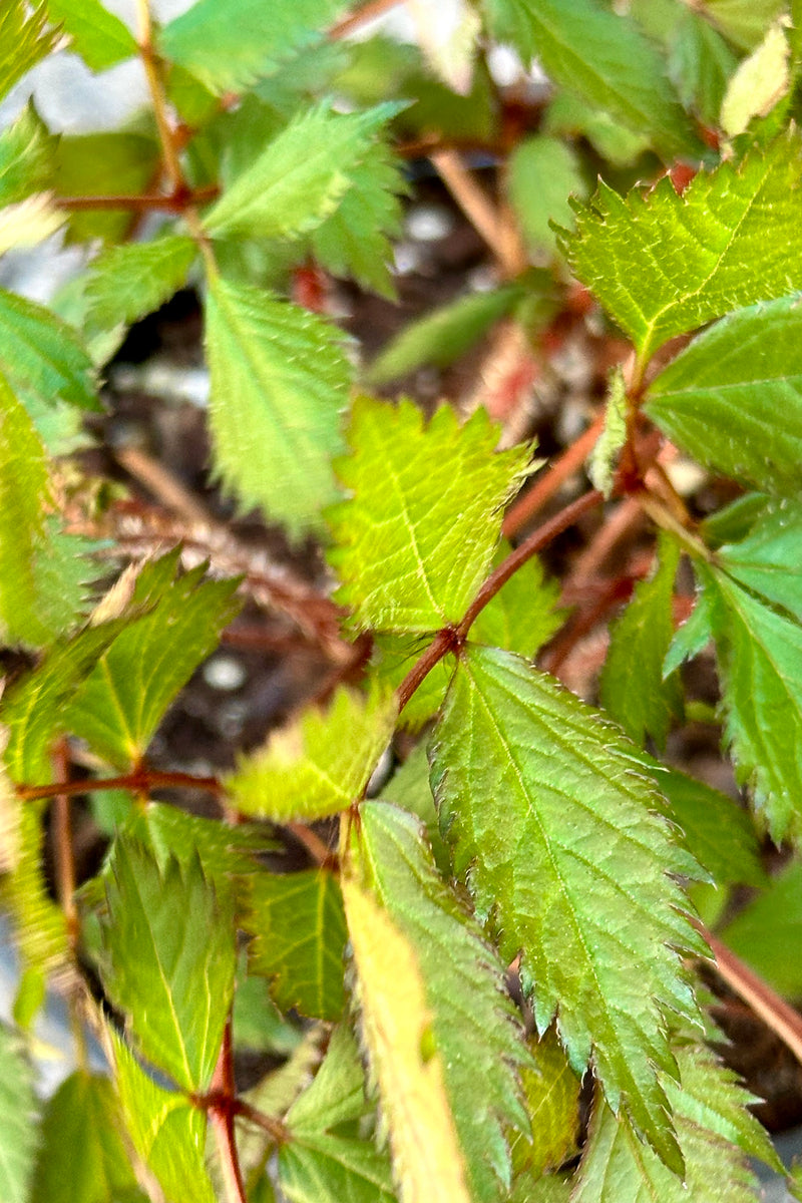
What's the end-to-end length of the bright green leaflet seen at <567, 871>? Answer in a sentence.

I'd guess 2.0 inches.

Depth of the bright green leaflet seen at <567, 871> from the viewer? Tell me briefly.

4.9 inches.

